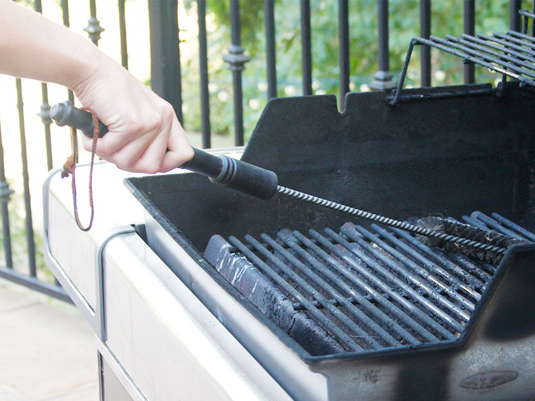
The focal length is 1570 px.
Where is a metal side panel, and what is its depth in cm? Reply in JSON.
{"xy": [198, 379], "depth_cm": 109.9}
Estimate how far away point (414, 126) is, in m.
1.413
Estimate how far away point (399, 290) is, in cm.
126.3
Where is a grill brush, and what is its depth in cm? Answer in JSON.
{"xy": [270, 188], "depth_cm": 124.4}
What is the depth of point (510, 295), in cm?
101.7
